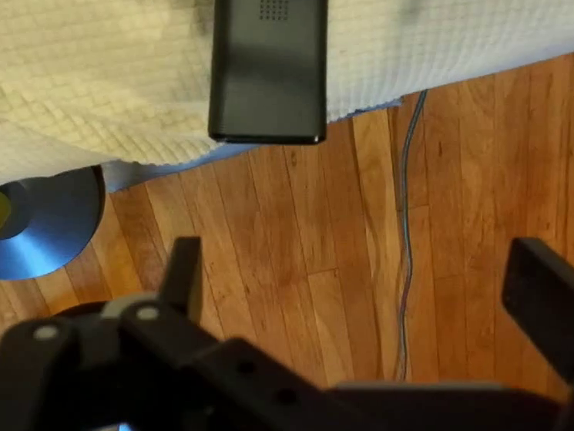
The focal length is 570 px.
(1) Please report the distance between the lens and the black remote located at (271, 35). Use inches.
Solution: 9.2
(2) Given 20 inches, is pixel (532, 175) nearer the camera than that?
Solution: no
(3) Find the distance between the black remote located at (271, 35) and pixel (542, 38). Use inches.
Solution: 6.6
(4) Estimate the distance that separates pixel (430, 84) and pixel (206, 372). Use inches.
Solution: 11.2
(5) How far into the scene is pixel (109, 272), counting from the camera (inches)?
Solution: 41.2
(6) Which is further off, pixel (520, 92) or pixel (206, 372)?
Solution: pixel (520, 92)
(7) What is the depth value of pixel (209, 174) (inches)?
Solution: 38.8
